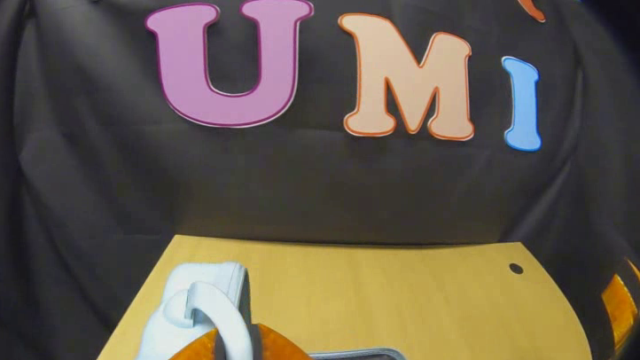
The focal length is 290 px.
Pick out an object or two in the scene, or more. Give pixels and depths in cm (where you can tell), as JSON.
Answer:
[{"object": "wooden desk", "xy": [386, 293], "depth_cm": 55.9}, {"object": "suitcase lid", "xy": [200, 310]}]

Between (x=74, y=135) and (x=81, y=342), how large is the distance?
754 millimetres

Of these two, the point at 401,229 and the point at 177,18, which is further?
the point at 401,229

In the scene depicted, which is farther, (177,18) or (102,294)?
(102,294)

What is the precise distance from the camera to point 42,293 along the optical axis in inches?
16.73

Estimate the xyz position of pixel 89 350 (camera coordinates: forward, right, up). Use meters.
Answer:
(0.539, -0.724, -0.646)

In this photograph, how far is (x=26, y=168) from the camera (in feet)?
1.338

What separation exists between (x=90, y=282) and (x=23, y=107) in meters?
0.629

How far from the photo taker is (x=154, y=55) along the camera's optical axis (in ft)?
1.474

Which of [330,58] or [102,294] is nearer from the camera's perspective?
[330,58]

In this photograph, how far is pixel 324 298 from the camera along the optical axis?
52.7cm

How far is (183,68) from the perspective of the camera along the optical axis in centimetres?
47.2

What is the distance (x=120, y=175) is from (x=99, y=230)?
0.205 m

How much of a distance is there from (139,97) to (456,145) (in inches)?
28.35

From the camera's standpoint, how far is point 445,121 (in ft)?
1.989

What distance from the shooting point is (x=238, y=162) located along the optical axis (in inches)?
22.87

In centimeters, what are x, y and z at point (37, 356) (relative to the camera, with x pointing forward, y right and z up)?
(32.3, -73.9, -55.3)

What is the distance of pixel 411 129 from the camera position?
599 mm
